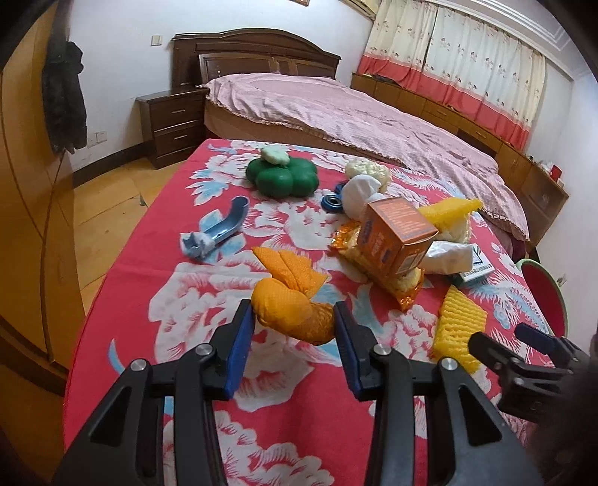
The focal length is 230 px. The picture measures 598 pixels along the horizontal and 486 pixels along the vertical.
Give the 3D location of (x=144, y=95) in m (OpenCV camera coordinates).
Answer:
(-1.116, -1.122, 1.134)

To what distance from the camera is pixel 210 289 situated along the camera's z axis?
0.565ft

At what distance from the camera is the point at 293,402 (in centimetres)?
12.2

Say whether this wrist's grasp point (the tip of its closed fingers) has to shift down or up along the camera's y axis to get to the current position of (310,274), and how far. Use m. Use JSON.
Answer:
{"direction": "up", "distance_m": 0.018}

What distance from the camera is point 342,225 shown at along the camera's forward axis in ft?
0.82

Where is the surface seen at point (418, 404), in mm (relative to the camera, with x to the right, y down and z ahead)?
(90, 116, 123)

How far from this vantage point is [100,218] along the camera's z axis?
3.080 ft

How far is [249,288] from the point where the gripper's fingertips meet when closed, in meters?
0.06

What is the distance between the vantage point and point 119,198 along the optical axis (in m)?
1.07

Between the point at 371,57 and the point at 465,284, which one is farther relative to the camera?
the point at 371,57

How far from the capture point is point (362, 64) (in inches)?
98.59

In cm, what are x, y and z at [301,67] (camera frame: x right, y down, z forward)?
(5.8, -190.6, 188.9)

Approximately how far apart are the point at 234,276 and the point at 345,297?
0.09m

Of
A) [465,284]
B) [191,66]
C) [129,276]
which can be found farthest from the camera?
[191,66]

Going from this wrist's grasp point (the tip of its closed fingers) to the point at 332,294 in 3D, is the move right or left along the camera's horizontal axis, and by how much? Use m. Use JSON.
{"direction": "right", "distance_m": 0.030}

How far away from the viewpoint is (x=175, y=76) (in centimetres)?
120.5

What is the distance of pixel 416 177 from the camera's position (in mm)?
418

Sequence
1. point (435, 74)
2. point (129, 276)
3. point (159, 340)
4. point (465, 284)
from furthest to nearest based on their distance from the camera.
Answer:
point (435, 74) > point (465, 284) > point (129, 276) > point (159, 340)

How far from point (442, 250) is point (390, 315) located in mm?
86

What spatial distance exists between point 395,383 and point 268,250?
0.341 ft

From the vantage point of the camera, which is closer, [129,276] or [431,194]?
[129,276]

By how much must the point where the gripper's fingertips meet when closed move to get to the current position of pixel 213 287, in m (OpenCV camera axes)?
(-0.066, -0.003, 0.043)

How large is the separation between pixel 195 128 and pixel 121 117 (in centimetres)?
62.1

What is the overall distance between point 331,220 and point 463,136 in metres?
3.07

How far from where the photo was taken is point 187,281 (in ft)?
0.57

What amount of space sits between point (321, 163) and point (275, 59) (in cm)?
209.1

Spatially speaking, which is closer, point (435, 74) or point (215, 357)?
point (215, 357)
